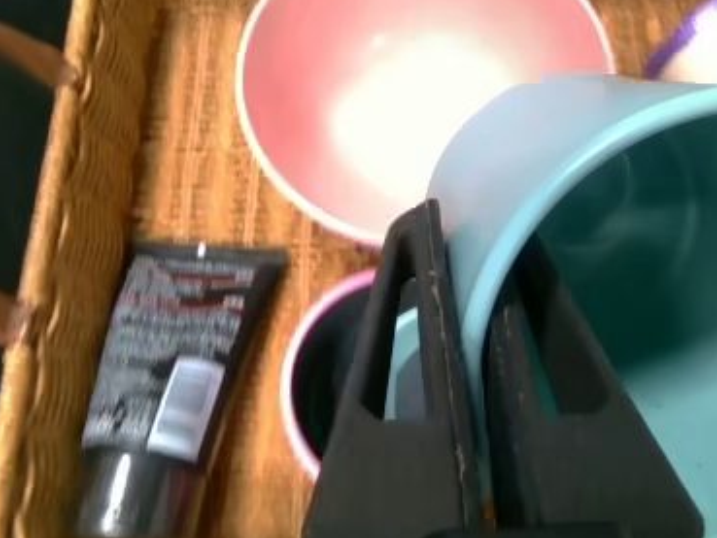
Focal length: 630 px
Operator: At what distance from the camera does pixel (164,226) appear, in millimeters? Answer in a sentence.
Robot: Measured from the camera, pixel (164,226) is 313 millimetres away.
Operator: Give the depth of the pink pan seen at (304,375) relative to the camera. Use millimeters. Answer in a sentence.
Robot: Relative to the camera, the pink pan seen at (304,375) sits at a depth of 235 millimetres.
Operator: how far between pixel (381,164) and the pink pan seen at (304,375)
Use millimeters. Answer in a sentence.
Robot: Pixel (381,164) and the pink pan seen at (304,375) are 115 millimetres apart.
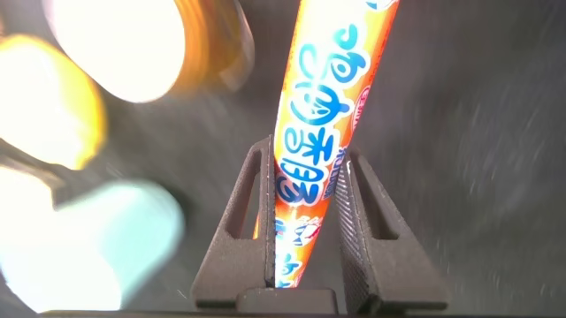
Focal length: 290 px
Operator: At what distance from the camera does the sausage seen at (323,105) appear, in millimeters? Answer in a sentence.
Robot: Measured from the camera, the sausage seen at (323,105) is 97 millimetres away.
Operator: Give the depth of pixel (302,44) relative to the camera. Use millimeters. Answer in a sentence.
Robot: Relative to the camera, pixel (302,44) sits at a depth of 94 millimetres.
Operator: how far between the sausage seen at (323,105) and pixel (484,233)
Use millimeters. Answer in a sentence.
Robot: The sausage seen at (323,105) and pixel (484,233) are 176 millimetres apart.
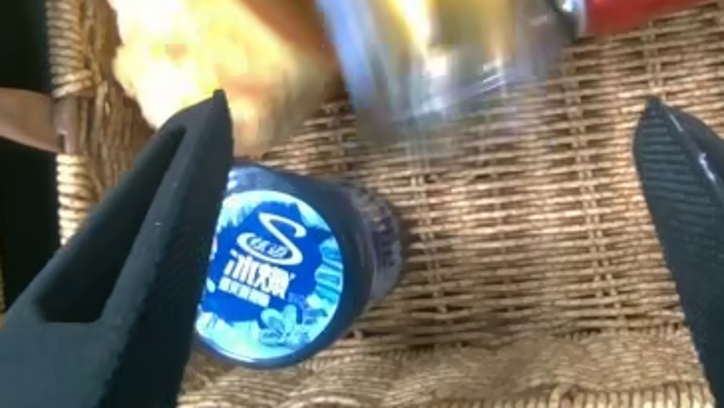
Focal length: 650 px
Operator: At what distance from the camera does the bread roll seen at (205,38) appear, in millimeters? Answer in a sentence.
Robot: Measured from the camera, the bread roll seen at (205,38) is 173 millimetres away.
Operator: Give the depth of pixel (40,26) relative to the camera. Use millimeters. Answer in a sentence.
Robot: Relative to the camera, pixel (40,26) sits at a depth of 268 millimetres.
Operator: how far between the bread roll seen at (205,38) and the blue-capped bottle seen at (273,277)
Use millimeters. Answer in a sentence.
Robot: The bread roll seen at (205,38) and the blue-capped bottle seen at (273,277) are 67 millimetres apart.
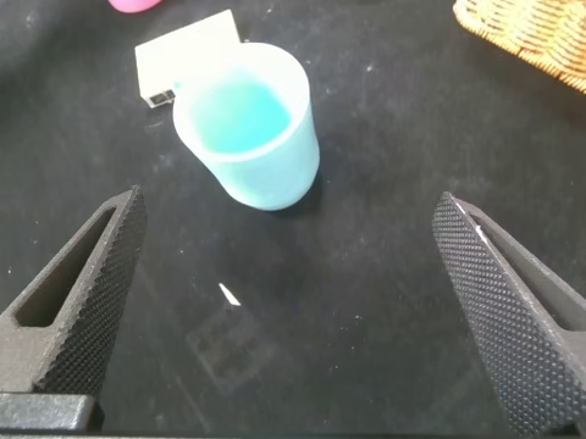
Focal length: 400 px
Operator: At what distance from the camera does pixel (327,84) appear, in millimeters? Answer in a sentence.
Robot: Measured from the camera, pixel (327,84) is 326 millimetres away.
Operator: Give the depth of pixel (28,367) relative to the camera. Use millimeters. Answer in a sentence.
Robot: Relative to the camera, pixel (28,367) sits at a depth of 66 millimetres.
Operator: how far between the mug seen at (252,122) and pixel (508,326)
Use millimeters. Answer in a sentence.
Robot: The mug seen at (252,122) and pixel (508,326) are 215 millimetres apart.
